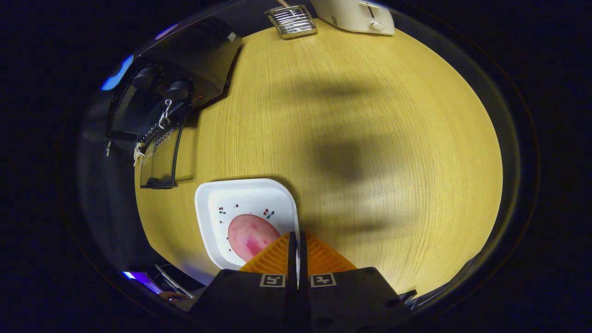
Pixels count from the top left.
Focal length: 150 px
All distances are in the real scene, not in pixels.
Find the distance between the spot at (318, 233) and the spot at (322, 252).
Roughly 5.6 centimetres
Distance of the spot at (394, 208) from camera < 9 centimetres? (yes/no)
No
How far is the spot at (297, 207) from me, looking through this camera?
Roughly 16.4 centimetres
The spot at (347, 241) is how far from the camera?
Roughly 14.9 centimetres
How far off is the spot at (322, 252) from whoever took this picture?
Roughly 10.3 centimetres
